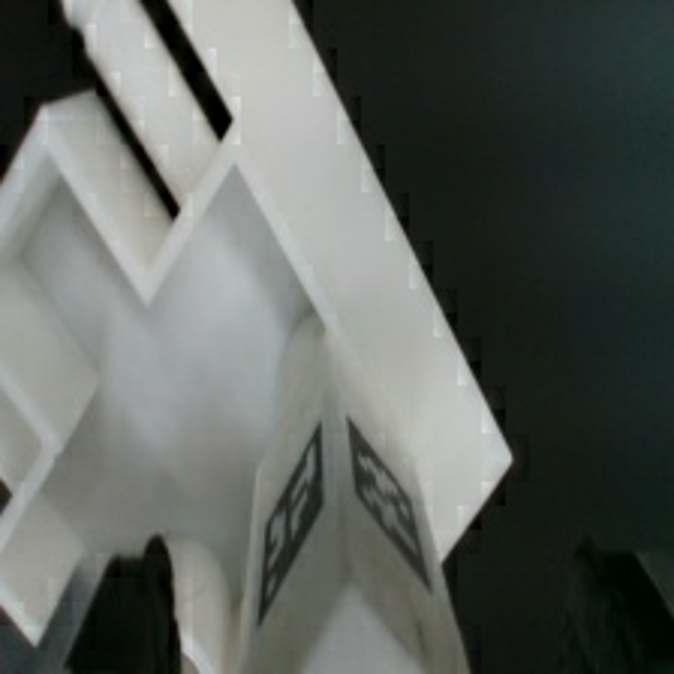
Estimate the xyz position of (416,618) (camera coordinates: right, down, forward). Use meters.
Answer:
(0.013, 0.027, 0.080)

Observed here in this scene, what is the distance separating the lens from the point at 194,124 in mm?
126

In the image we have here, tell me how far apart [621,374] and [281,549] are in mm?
135

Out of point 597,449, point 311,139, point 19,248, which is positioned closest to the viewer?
point 311,139

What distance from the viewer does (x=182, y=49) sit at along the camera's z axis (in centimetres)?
13.6

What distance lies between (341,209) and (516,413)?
0.085 meters

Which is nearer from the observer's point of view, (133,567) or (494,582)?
(133,567)

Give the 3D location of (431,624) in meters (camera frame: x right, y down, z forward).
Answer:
(0.016, 0.029, 0.084)

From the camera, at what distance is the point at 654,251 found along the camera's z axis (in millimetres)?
161

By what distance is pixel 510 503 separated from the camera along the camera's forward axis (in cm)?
17.5

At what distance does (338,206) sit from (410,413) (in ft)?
0.127

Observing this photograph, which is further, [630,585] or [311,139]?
[311,139]

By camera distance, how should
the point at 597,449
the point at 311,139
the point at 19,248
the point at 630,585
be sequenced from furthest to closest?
the point at 597,449 → the point at 19,248 → the point at 311,139 → the point at 630,585

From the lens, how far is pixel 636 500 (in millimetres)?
180

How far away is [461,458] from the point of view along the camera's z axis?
136 mm

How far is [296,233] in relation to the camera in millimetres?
121

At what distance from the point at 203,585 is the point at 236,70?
9.6cm

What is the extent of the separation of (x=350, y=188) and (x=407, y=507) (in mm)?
46

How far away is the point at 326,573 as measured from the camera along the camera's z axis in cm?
7.5

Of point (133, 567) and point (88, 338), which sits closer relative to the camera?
point (133, 567)

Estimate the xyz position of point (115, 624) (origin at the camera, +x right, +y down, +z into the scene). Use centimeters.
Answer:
(-3.3, 2.4, 7.0)

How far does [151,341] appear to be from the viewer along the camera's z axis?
15.1 cm

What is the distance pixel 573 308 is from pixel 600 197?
0.022 meters
